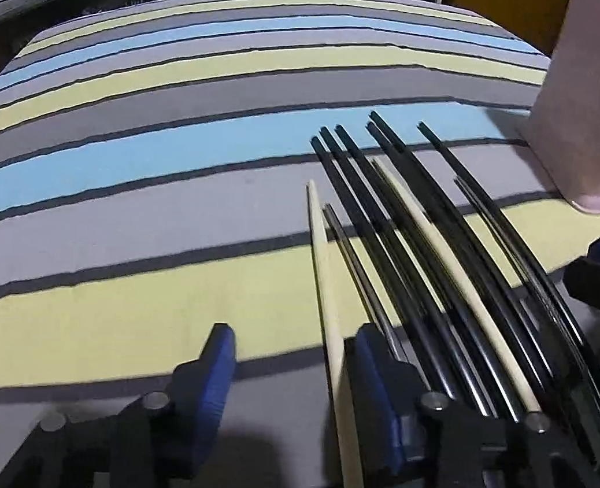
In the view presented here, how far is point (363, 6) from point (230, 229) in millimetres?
421

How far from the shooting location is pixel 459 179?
0.622 feet

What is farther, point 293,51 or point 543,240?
point 293,51

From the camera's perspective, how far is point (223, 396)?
0.095 m

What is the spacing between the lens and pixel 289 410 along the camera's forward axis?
114mm

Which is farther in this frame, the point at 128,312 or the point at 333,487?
the point at 128,312

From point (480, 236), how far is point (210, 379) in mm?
146

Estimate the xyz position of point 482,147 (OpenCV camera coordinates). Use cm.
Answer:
(12.4, -6.5, 21.2)

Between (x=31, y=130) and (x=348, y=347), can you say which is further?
(x=31, y=130)

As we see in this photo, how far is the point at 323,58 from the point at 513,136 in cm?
16.7

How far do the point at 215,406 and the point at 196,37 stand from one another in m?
0.332

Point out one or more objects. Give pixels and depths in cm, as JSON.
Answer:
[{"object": "table", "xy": [128, 184], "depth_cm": 17.1}, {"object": "chopsticks", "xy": [423, 242], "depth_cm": 16.0}, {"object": "wooden chopstick", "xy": [330, 311], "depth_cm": 13.5}]

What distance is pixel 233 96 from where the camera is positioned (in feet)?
0.740

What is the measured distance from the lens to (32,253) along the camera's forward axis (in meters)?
0.141

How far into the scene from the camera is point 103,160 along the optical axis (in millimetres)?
182

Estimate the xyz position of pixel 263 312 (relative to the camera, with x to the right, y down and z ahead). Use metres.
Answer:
(-0.014, 0.027, 0.136)

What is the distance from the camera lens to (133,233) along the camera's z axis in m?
0.153

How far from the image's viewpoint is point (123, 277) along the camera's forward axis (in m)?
0.139
